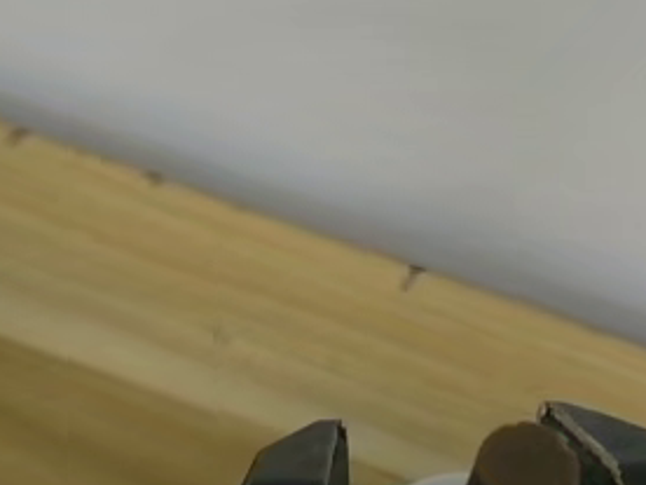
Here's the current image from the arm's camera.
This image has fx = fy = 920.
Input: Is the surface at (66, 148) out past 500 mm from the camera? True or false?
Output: False
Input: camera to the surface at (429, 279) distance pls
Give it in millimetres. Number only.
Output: 220
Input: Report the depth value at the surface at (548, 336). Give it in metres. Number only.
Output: 0.217
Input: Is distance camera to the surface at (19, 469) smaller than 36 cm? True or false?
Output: True
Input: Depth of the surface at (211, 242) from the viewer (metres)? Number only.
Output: 0.222
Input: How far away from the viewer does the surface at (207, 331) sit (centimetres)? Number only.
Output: 20.7
